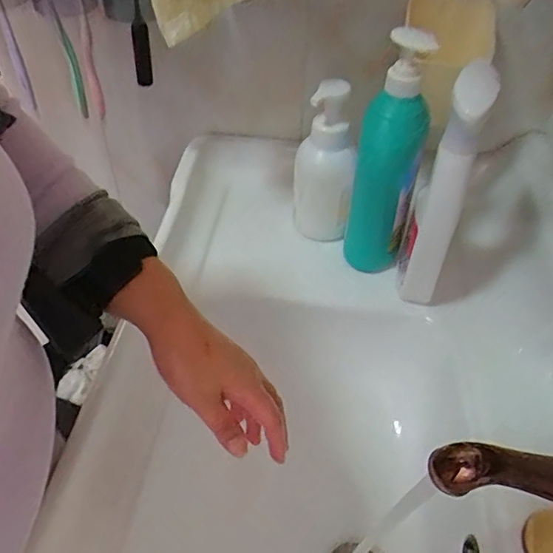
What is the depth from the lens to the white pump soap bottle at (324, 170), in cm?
61.9
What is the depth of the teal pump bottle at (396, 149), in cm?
58.5
